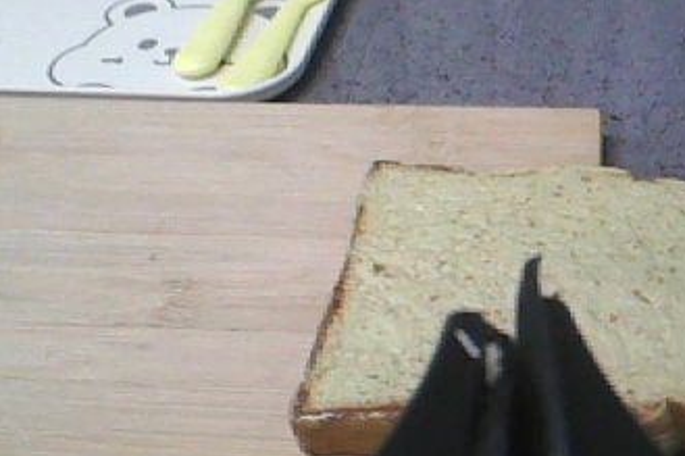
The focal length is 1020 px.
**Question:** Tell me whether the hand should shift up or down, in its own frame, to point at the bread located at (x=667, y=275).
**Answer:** Down.

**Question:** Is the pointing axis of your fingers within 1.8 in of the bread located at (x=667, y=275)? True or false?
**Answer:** false

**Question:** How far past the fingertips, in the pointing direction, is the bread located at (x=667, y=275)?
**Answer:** 7.5 in forward.

